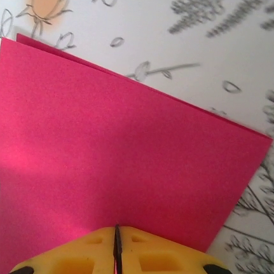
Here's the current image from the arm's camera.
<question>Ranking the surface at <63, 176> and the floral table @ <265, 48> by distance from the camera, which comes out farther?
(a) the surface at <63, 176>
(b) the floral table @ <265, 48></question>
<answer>a</answer>
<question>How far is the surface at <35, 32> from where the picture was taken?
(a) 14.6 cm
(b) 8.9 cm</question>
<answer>b</answer>
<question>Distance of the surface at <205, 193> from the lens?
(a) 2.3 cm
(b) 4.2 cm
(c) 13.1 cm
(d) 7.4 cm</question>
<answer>d</answer>
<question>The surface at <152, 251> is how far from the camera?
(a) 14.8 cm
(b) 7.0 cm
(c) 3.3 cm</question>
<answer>b</answer>
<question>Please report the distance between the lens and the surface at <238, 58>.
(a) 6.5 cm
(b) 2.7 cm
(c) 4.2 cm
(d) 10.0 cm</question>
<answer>a</answer>
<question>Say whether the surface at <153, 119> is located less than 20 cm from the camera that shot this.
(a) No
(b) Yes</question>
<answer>b</answer>
